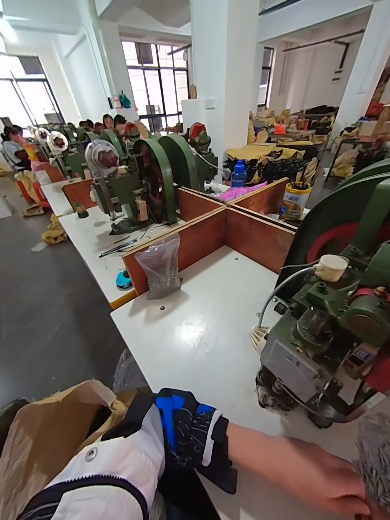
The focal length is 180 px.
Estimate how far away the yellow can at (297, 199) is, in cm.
100.8
